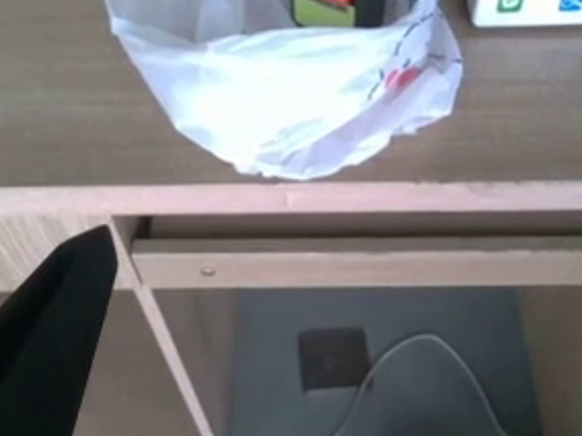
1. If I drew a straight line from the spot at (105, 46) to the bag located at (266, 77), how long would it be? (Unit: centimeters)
18.4
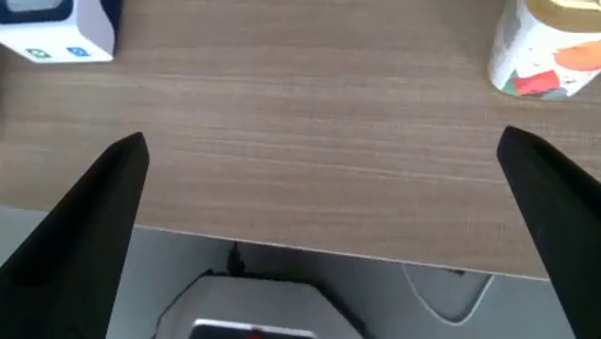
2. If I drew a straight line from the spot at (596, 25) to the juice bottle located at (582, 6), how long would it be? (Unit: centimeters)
1.1
